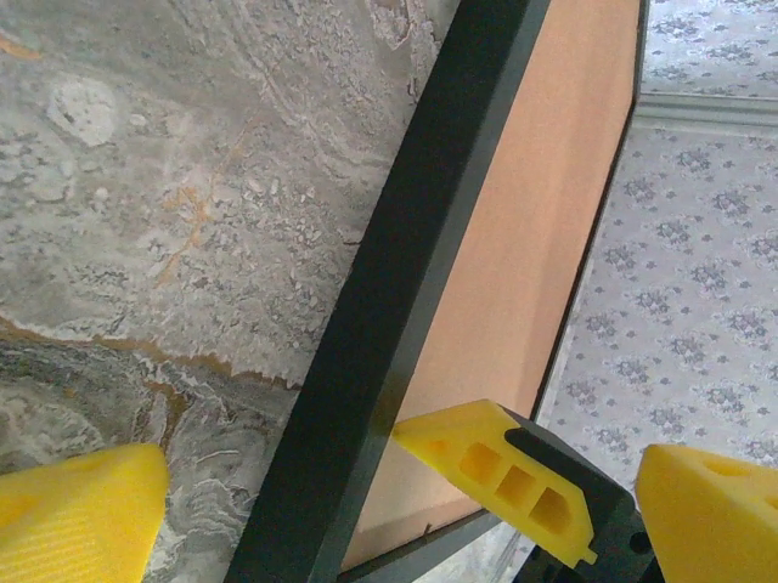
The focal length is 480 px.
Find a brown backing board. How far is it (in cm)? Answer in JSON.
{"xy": [499, 316], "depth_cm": 25.5}
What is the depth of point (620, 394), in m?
0.765
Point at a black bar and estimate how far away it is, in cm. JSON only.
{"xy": [309, 503], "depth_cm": 12.9}
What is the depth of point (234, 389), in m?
0.121
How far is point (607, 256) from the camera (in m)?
0.788
